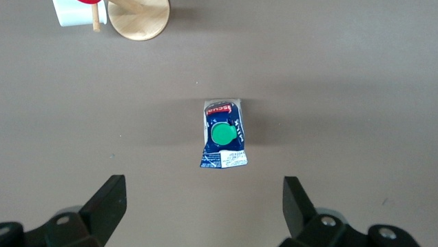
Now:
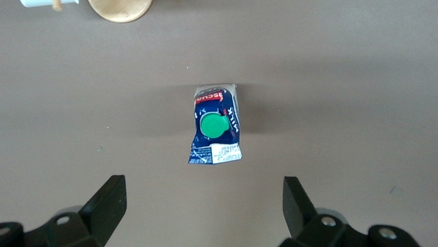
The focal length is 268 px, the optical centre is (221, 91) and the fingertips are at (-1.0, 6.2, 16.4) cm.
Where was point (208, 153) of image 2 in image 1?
[217, 158]
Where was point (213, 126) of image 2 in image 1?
[222, 134]
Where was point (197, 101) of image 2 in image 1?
[209, 112]
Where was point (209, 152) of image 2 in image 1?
[219, 158]
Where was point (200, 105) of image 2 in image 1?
[211, 115]
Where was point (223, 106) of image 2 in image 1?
[231, 117]
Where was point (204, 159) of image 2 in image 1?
[214, 164]
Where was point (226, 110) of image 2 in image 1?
[233, 121]
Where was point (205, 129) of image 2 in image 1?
[215, 137]
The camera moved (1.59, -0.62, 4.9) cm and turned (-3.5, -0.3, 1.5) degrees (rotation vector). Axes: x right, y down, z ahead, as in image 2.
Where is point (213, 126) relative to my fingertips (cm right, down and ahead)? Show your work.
Same point in image 1: (222, 134)
Lens distortion: small, but the shift is too small to rely on once the turn is undone
Depth by eye ≈ 34.1 cm
Right of the camera = (x − centre x) × depth / focal length = (213 − 221) × 34.1 / 268 = -1.0 cm
Down from the camera = (y − centre y) × depth / focal length = (126 − 91) × 34.1 / 268 = 4.5 cm
Offset = (right, down, depth) − fingertips = (-1.0, 4.5, 34.1) − (-1.0, 6.2, 16.4) = (0.0, -1.7, 17.7) cm
If I closed now, would that point be between the fingertips? no
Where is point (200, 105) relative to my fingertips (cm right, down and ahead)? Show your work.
Same point in image 1: (211, 115)
Lens distortion: small
With the camera's turn undone = (211, 115) rotated by (3.5, 0.3, -1.5) degrees = (213, 99)
Shift in x = 213 − 200 = 13 px
Pixels from centre = 213 − 221 = -8 px
Depth = (focal length × move right − pixels from centre × move ahead) / shift = (268 × 1.59 − (-8) × 4.9) / 13 = (426.12 − (-39.2)) / 13 = 465.32 / 13 = 35.8 cm
Right of the camera = (x − centre x) × depth / focal length = (200 − 221) × 35.8 / 268 = -2.8 cm
Down from the camera = (y − centre y) × depth / focal length = (105 − 91) × 35.8 / 268 = 1.9 cm
Offset = (right, down, depth) − fingertips = (-2.8, 1.9, 35.8) − (-1.0, 6.2, 16.4) = (-1.8, -4.3, 19.4) cm
If I closed now, would that point be between the fingertips? no
